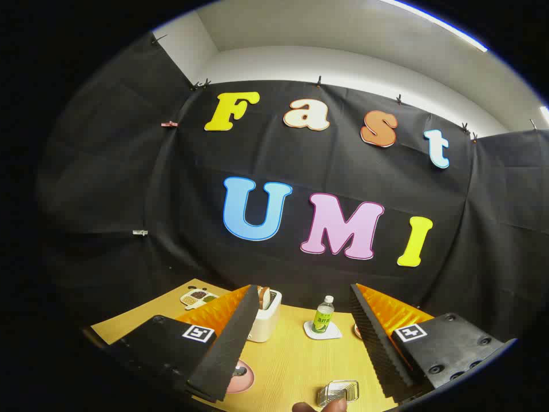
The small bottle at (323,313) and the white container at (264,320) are 0.214 m apart.
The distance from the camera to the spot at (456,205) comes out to 0.646 m.
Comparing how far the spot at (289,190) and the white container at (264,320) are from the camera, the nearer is the white container at (264,320).
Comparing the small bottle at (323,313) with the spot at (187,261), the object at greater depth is the spot at (187,261).
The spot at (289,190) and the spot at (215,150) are 0.486 m apart.
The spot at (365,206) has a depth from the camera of 0.766 m.
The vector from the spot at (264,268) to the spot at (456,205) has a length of 1.099 m.
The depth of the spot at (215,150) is 0.949 m.
